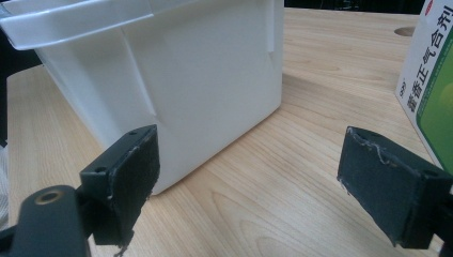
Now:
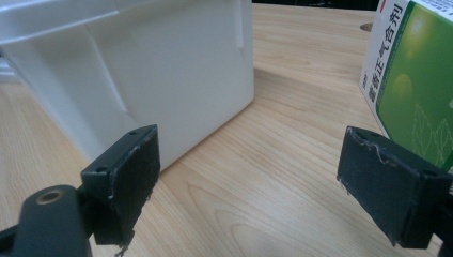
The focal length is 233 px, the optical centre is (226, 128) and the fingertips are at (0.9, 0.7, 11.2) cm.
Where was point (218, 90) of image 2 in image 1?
[246, 95]
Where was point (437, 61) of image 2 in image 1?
out of view
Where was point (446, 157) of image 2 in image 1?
out of view
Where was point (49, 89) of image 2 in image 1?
[83, 90]
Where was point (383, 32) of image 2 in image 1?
[428, 37]
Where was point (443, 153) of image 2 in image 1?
out of view
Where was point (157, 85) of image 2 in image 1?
[186, 88]
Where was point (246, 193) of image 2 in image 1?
[273, 204]
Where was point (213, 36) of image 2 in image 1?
[244, 40]
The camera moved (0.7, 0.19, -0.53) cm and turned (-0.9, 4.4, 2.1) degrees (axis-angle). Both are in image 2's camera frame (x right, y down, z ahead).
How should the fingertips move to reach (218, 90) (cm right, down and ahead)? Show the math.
Match in image 1: (246, 95)
Lens distortion: small
Without the rotation = (246, 95) rotated by (0.9, -4.4, -2.1) degrees = (227, 91)
Disparity in x = 227 - 218 = 9 px, too small to triangulate
Depth by eye ≈ 19.2 cm
Right of the camera = (x - centre x) * depth / focal length = (218 - 226) * 19.2 / 233 = -0.7 cm
Down from the camera = (y - centre y) * depth / focal length = (90 - 128) * 19.2 / 233 = -3.1 cm
From the fingertips = (right, down, depth) - fingertips = (-0.7, -3.1, 19.2) - (0.9, 0.7, 11.2) = (-1.6, -3.8, 8.0) cm
Between the fingers? no
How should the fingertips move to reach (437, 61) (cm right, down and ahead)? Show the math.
Match in image 1: out of view, so can't triangulate
Depth by eye ≈ 12.3 cm
Right of the camera = (x - centre x) * depth / focal length = (437 - 226) * 12.3 / 233 = 11.1 cm
Down from the camera = (y - centre y) * depth / focal length = (61 - 128) * 12.3 / 233 = -3.5 cm
From the fingertips = (right, down, depth) - fingertips = (11.1, -3.5, 12.3) - (0.9, 0.7, 11.2) = (10.2, -4.2, 1.1) cm
Between the fingers? no
